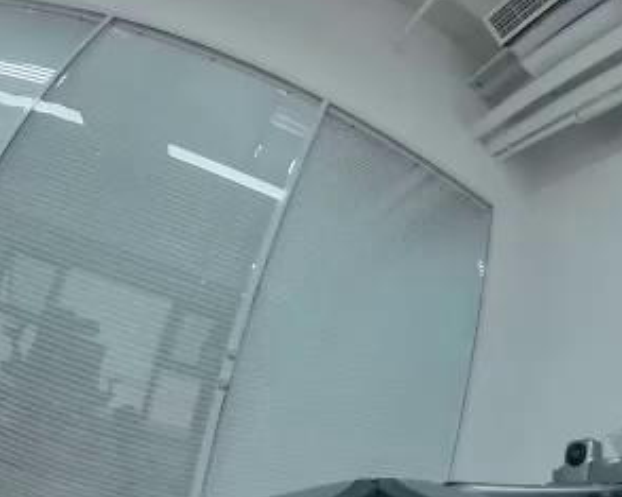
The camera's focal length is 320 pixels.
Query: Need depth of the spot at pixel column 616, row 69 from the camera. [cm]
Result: ~115.3cm.
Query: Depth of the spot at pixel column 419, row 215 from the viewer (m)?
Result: ~1.604m.
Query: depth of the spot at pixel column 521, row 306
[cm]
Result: ~155.6cm.
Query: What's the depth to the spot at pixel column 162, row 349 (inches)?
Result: ~41.8in.
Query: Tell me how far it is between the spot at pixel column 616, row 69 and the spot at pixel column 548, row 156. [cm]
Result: ~81.7cm.
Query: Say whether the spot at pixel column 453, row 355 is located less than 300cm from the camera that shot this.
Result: Yes.
